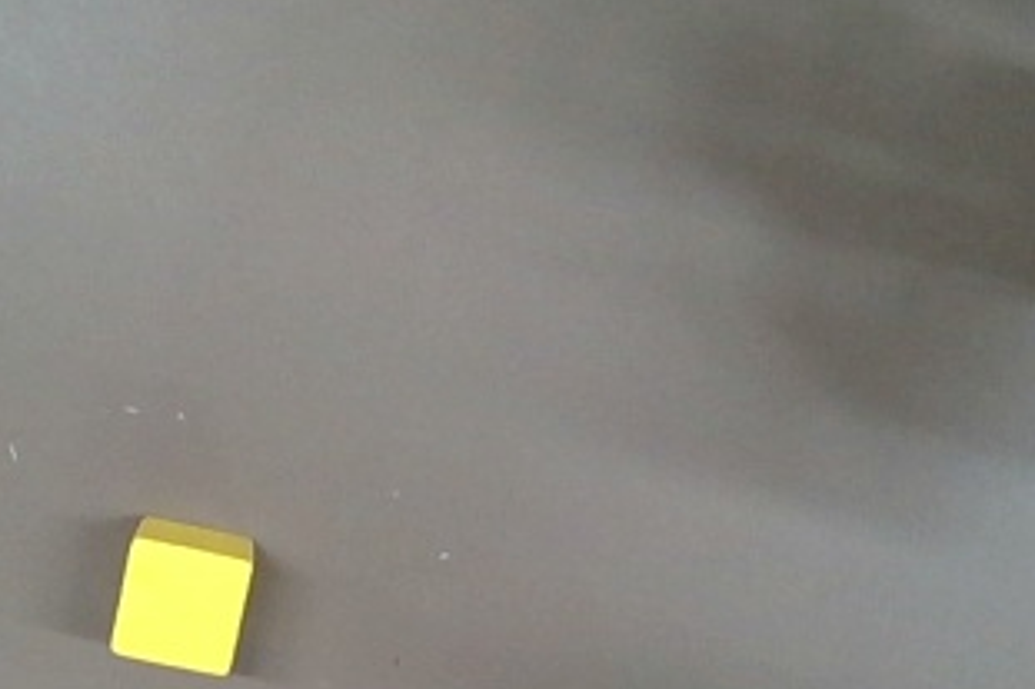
the yellow block broader than 3 centimetres
Answer: Yep.
Give me the range from the camera to the yellow block. Use cm. No need to be exact.
Answer: Roughly 52 centimetres.
